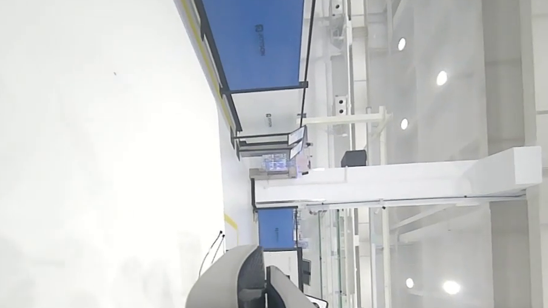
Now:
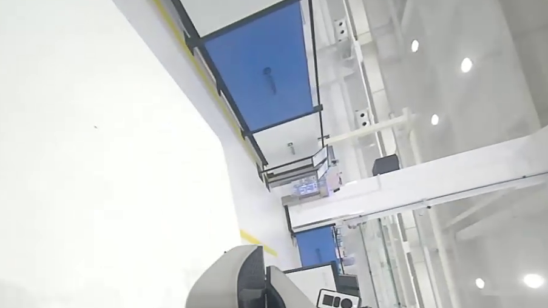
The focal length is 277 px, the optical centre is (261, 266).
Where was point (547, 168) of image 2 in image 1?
[483, 193]
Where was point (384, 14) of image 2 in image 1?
[381, 2]
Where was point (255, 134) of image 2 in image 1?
[234, 95]
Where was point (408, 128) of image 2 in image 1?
[380, 127]
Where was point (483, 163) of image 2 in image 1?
[436, 176]
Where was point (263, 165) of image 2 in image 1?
[236, 130]
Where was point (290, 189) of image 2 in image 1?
[259, 162]
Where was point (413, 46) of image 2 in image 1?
[400, 44]
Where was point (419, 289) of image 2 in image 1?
[359, 280]
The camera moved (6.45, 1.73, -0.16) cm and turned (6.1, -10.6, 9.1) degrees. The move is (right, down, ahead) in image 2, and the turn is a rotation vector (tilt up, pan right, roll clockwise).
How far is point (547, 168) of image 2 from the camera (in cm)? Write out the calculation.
Same point in image 1: (483, 193)
Lens distortion: too large to triangulate
Depth ≈ 225.3 cm
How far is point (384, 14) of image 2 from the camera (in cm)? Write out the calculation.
Same point in image 1: (381, 2)
Lens distortion: too large to triangulate
Depth ≈ 415.3 cm
